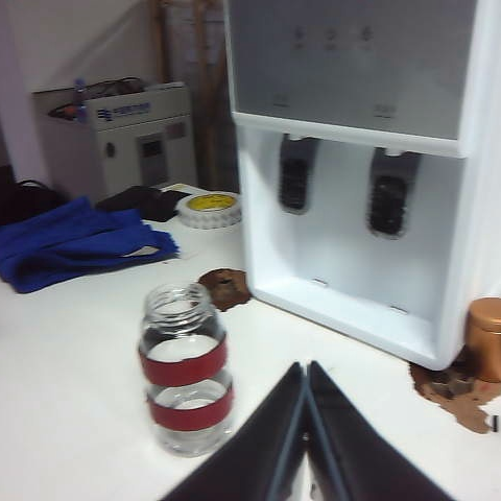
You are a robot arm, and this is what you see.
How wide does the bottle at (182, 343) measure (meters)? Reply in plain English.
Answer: 0.054 meters
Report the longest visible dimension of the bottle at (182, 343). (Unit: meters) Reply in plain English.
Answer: Somewhere around 0.127 meters.
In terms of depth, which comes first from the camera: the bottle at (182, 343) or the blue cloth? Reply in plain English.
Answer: The closer one is the bottle.
